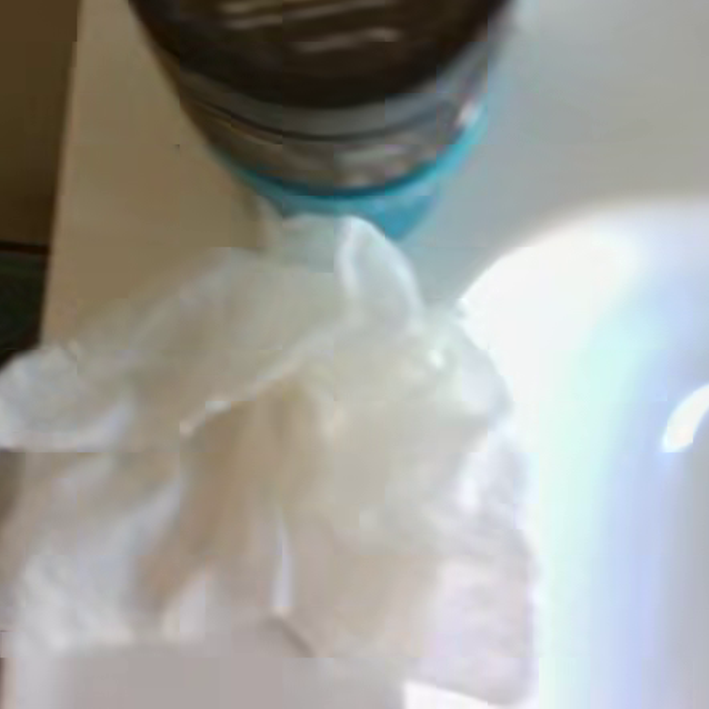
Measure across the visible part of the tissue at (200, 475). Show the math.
Real size ≈ 10.1 cm
Endpoints: (187, 641), (218, 255)
Size in the image = √((218 − 187)² + (641 − 255)²) = 387 px
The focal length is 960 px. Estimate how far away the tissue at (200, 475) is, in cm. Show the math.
Distance = focal length × real size / size in the image = 960 × 10.1 / 387 = 25.1 cm
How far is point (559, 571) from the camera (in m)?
0.303
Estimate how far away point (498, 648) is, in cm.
23.5
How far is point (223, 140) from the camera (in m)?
0.191
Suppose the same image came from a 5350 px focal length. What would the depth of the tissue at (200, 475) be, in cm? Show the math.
Distance = focal length × real size / size in the image = 5350 × 10.1 / 387 = 139.6 cm
